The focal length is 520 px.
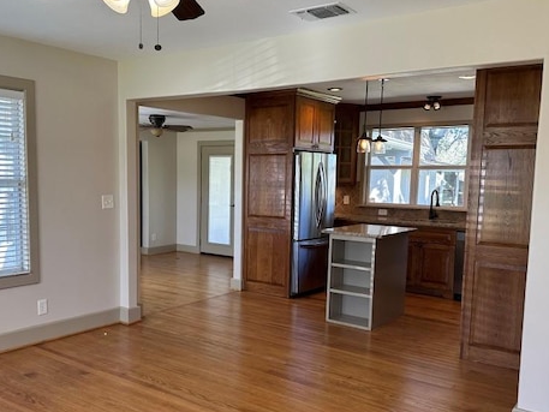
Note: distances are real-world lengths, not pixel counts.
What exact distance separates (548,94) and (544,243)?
0.81 m

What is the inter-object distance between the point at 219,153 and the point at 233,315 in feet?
14.7

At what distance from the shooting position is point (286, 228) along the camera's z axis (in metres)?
6.27

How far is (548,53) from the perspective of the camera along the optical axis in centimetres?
298

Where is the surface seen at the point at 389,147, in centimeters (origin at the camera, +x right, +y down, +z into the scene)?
(161, -82, 754)

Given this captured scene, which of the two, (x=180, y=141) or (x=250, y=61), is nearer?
(x=250, y=61)

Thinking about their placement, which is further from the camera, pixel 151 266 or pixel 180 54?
pixel 151 266

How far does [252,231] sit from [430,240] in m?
2.17

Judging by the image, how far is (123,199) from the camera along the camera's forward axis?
498 cm

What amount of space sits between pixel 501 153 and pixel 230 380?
103 inches

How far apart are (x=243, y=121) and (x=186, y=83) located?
206 centimetres

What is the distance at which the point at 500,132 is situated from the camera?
13.4ft

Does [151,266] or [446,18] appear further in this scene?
[151,266]

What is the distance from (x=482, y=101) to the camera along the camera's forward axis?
13.6ft

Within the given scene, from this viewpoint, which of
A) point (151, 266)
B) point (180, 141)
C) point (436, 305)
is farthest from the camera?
point (180, 141)

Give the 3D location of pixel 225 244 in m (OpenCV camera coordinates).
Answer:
(-0.89, 0.70, 9.36)

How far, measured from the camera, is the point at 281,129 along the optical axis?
6.26m

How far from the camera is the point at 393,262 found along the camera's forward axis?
17.7 ft

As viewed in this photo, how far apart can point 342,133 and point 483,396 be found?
14.9ft

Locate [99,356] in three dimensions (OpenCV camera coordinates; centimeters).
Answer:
(-142, 121, 408)

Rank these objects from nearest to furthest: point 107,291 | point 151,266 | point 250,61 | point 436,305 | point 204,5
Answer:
point 204,5, point 250,61, point 107,291, point 436,305, point 151,266

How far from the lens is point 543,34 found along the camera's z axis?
119 inches

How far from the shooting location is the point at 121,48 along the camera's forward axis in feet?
14.4
